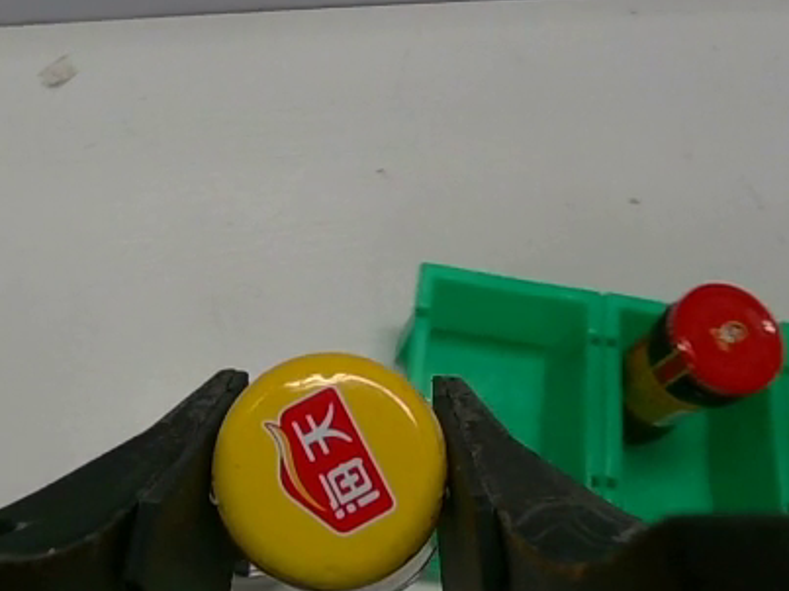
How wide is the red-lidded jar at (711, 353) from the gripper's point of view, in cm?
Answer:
Approx. 5.9 centimeters.
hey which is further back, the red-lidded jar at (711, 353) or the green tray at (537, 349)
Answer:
The green tray.
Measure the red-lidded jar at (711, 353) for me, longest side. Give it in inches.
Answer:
Approx. 3.7 inches.
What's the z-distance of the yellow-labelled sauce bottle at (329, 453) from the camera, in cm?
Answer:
Approx. 10.2 centimeters.
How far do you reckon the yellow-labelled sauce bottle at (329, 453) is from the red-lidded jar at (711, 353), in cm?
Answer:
Approx. 37.0 centimeters.
